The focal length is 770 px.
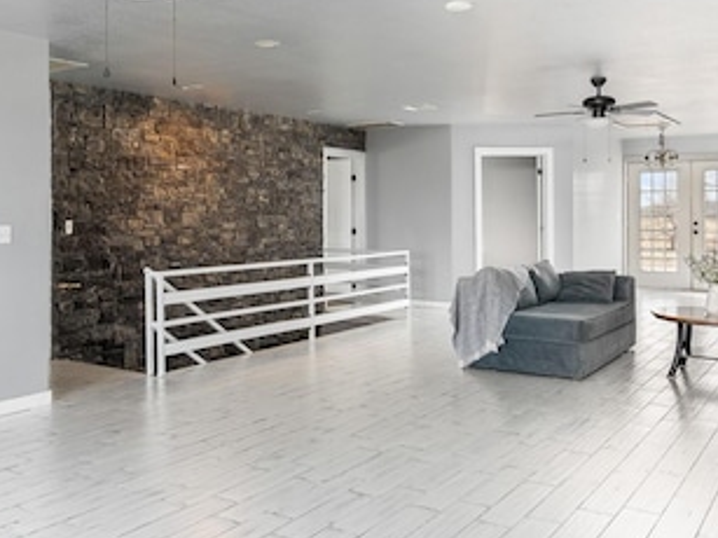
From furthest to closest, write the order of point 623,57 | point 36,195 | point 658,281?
1. point 658,281
2. point 623,57
3. point 36,195

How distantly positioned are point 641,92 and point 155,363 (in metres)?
5.30

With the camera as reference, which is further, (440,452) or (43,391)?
(43,391)

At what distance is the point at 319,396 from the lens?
5.58 meters

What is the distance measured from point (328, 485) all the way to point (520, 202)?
9.22 m

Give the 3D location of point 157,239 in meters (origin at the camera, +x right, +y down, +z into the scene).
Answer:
(-2.04, -0.30, 7.64)

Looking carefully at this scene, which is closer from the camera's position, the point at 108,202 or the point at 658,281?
the point at 108,202

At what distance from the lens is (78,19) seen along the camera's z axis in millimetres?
4520

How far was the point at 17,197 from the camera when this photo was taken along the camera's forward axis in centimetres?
491

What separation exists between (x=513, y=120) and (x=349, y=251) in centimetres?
278

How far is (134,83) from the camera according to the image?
22.1 ft

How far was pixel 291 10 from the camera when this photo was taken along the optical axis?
174 inches

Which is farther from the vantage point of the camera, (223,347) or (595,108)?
(223,347)

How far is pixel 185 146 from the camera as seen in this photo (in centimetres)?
794

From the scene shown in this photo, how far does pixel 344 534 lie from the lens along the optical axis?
3199mm

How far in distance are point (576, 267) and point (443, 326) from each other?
9.73 ft

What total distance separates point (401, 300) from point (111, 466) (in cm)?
642

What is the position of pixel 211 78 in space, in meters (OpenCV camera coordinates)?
(-1.30, -1.67, 6.59)

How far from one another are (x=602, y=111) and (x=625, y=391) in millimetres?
2432

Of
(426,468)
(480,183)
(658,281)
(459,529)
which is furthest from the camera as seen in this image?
(658,281)

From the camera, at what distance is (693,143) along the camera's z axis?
1275 cm

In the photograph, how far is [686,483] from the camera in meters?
3.94

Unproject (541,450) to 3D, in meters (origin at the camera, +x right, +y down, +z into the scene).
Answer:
(0.97, 0.97, 4.39)
